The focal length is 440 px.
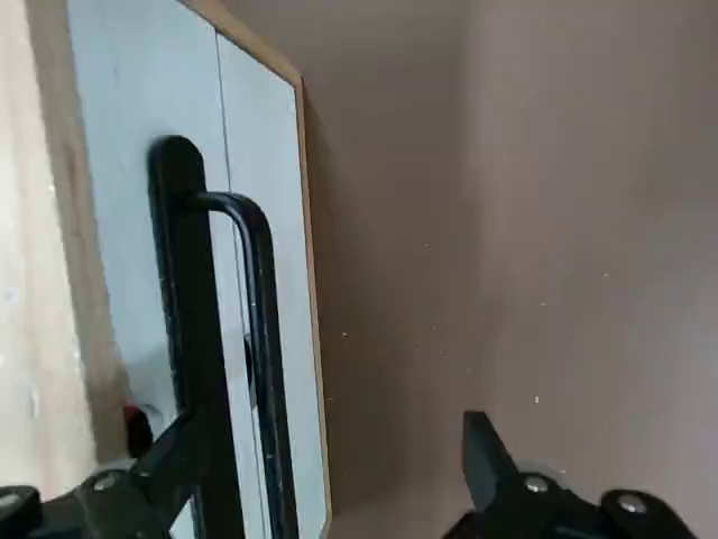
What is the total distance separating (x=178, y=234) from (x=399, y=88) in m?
0.19

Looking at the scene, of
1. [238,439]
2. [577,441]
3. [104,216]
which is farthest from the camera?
[577,441]

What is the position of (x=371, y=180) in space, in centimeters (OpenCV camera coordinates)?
(0.7, -6.4, 29.1)

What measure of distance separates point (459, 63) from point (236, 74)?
0.468 feet

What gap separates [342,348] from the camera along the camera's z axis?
0.32 m

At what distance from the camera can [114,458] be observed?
113 mm

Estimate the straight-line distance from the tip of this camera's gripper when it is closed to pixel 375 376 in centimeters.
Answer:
16.1

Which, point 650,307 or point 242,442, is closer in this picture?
point 242,442

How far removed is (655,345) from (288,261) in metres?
0.23

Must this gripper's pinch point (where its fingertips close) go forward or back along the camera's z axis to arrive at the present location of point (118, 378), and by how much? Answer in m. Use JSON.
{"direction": "back", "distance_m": 0.039}

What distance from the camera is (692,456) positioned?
27.5cm

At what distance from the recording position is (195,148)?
152 millimetres

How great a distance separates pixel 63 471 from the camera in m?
0.11

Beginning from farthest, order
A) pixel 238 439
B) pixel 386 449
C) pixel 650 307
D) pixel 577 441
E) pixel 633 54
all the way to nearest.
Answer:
pixel 386 449, pixel 577 441, pixel 650 307, pixel 633 54, pixel 238 439

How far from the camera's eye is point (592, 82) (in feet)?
0.83

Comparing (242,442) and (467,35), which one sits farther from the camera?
(467,35)

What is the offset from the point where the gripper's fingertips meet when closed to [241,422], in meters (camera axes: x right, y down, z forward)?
(-0.039, 0.008, 0.016)

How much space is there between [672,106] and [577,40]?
6.5cm

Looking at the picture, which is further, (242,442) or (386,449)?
(386,449)

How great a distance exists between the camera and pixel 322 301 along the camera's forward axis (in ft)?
1.03

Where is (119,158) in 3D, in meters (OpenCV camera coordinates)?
(-0.068, -0.033, 0.121)

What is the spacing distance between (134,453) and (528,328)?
239 millimetres

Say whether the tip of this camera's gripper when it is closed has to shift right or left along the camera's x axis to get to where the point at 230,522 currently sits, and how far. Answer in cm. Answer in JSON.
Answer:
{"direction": "left", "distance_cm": 3.9}

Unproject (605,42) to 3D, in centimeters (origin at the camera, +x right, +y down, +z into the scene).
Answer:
(14.0, -13.4, 24.8)

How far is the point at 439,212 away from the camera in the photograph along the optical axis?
0.28 meters

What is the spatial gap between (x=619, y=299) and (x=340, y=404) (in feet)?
0.66

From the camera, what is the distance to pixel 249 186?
20.7 cm
